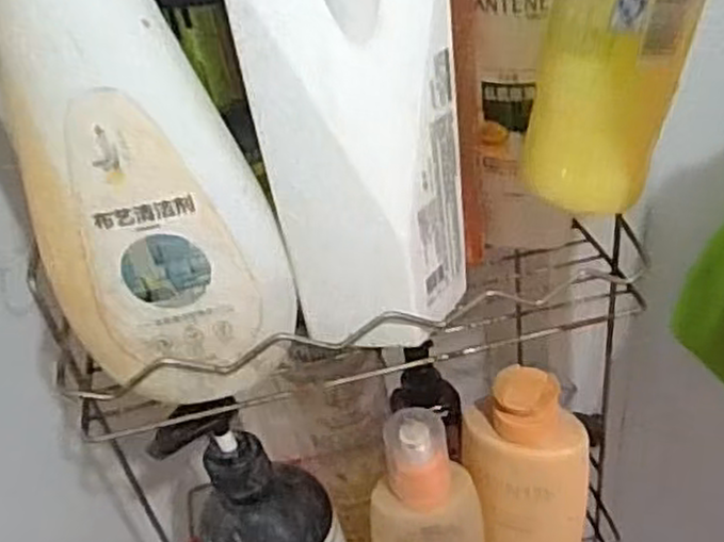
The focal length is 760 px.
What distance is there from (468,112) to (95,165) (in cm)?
17.2

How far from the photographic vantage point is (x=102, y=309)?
0.325m

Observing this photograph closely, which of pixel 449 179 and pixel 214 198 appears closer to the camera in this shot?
pixel 214 198

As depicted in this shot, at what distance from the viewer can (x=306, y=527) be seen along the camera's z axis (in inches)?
16.22

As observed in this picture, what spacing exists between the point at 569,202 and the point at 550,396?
112 mm

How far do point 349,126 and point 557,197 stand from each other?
0.100 meters

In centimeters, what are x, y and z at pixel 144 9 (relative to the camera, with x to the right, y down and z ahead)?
(-6.7, -8.2, 29.2)

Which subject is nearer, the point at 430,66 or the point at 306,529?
the point at 430,66

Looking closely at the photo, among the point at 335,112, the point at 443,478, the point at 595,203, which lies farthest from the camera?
the point at 443,478

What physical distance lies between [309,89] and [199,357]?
0.119 meters

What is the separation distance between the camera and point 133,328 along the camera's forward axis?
0.329 metres

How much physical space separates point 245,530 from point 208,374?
10.9cm

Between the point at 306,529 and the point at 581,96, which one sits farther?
the point at 306,529

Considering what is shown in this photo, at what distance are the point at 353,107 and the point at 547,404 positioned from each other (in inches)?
7.43

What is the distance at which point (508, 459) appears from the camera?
1.354 ft

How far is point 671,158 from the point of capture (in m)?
0.728

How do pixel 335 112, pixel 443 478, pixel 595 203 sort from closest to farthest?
pixel 335 112 < pixel 595 203 < pixel 443 478

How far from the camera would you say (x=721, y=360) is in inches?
27.50

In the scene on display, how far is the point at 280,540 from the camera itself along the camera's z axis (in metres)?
0.405

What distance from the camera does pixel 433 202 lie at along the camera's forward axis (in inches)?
13.46

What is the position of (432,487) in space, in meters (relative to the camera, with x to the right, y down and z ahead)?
(0.038, 0.117, 0.399)

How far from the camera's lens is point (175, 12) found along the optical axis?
13.54 inches

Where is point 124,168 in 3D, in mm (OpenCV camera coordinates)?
(-79, -32, 300)
